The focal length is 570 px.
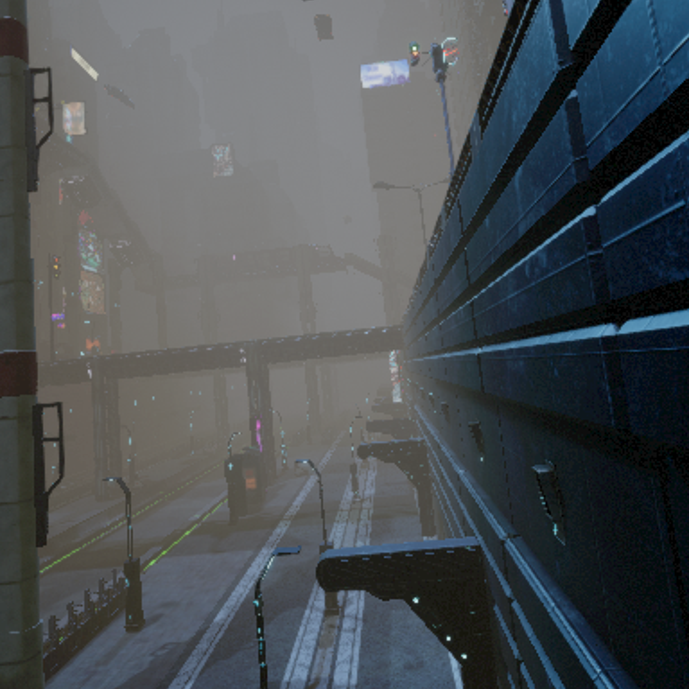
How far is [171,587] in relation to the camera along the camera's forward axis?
27.3 m

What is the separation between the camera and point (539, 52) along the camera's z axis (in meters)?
4.80

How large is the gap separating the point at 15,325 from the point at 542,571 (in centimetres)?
1317

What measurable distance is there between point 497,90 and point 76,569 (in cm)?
3667

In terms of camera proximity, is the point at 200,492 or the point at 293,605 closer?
the point at 293,605

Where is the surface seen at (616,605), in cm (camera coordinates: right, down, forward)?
(247, 233, 542)

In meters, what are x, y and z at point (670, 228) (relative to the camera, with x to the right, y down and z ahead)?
(1.79, -0.64, 3.08)

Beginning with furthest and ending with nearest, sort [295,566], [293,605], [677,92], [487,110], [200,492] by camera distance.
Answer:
[200,492] → [295,566] → [293,605] → [487,110] → [677,92]

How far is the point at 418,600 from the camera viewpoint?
43.1 ft

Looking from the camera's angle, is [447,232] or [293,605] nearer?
[447,232]

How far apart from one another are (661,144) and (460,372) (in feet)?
32.1

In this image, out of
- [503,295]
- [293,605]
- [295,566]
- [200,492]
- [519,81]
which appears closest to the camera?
[519,81]

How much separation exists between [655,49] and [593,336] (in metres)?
2.19

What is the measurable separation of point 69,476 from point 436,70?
63.5 m

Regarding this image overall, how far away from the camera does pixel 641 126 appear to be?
324 cm

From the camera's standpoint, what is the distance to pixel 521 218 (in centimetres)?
611

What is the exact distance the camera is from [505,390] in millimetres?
8170

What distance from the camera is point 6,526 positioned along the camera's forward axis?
1438cm

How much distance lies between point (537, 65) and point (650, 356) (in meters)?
2.90

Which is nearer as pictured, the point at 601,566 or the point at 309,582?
the point at 601,566

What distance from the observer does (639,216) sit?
3405 millimetres

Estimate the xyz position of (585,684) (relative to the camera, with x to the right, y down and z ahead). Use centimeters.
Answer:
(240, 332, 600)

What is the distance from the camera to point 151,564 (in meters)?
34.2
